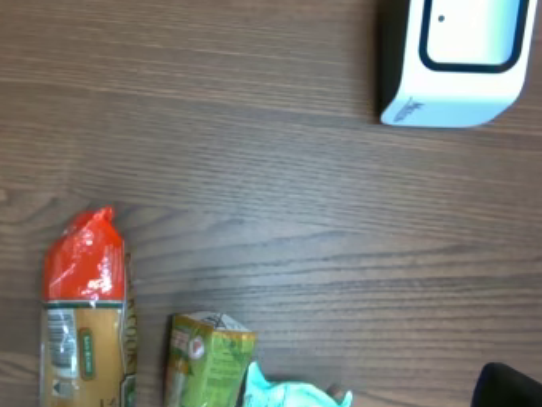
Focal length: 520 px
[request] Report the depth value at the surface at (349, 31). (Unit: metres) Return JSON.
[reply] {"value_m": 0.449}
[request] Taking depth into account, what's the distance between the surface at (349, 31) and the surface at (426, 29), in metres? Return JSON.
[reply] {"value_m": 0.084}
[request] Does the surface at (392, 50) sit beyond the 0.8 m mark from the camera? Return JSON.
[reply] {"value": false}
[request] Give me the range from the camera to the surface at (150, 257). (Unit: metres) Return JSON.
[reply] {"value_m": 0.394}
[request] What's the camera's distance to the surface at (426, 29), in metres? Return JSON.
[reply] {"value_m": 0.380}
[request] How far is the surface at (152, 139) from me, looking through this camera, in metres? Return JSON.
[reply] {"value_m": 0.407}
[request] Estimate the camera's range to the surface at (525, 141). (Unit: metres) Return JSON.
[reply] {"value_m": 0.463}
